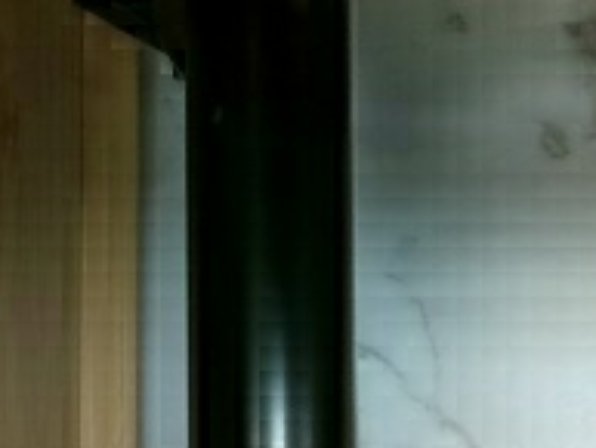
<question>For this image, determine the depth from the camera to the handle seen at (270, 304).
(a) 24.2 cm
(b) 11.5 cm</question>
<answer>(b) 11.5 cm</answer>
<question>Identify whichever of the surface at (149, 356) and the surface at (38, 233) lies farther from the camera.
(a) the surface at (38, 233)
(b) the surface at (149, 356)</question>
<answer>(b) the surface at (149, 356)</answer>
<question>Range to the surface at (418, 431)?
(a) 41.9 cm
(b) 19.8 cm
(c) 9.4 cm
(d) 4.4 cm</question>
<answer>(b) 19.8 cm</answer>
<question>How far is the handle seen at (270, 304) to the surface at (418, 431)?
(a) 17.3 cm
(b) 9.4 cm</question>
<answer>(b) 9.4 cm</answer>
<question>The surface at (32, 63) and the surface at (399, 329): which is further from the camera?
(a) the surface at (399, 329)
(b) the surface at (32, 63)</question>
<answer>(a) the surface at (399, 329)</answer>
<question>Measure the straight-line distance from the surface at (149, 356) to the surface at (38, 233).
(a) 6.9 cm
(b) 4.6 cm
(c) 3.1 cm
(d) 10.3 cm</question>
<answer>(b) 4.6 cm</answer>
